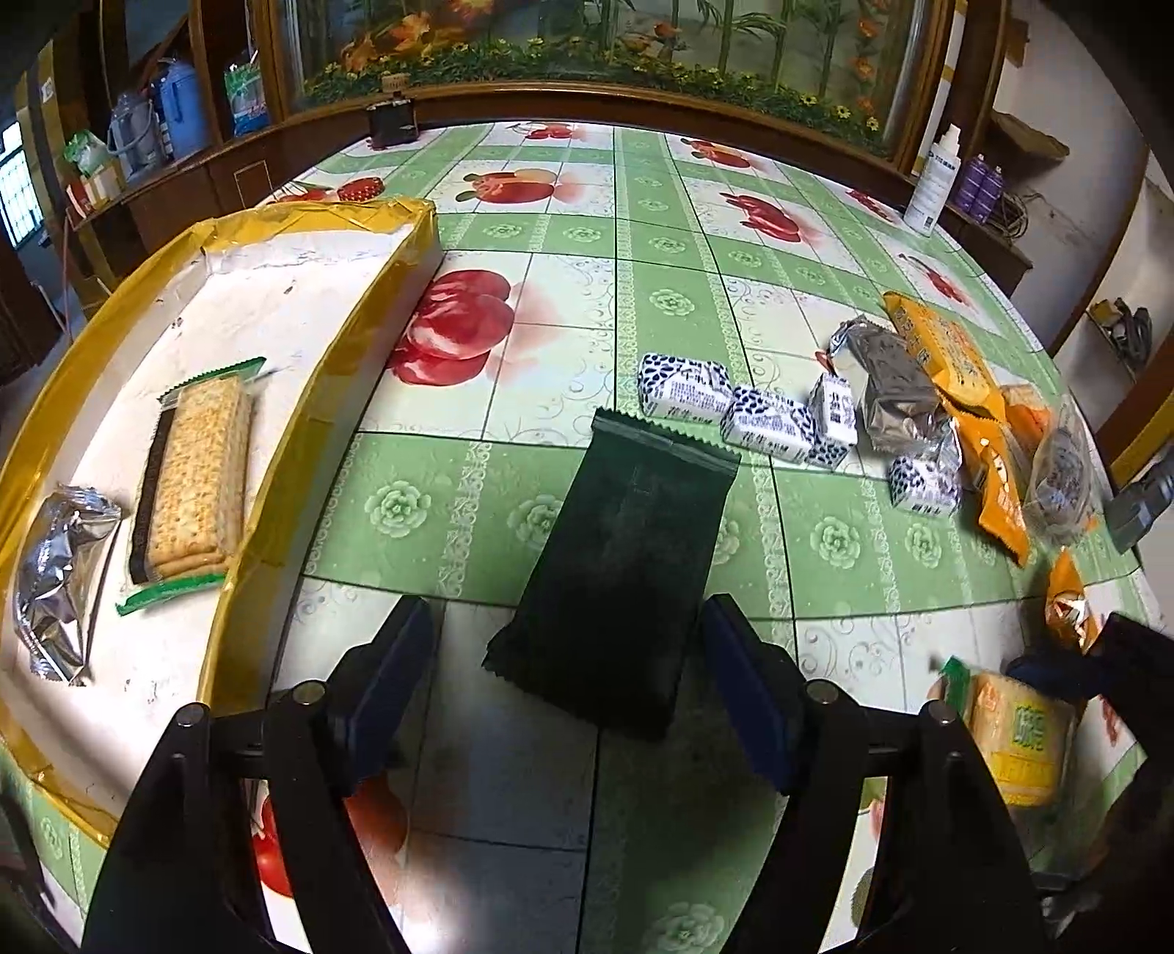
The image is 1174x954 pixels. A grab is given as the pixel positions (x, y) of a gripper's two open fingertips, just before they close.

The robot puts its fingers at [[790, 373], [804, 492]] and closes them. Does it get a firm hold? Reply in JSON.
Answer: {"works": true}

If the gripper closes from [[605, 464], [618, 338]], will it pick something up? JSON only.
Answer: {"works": false, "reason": "slips"}

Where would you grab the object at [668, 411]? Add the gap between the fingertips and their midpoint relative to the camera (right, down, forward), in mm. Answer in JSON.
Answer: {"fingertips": [[758, 382], [780, 488]], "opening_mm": 53, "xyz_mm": [78, -20, 160]}

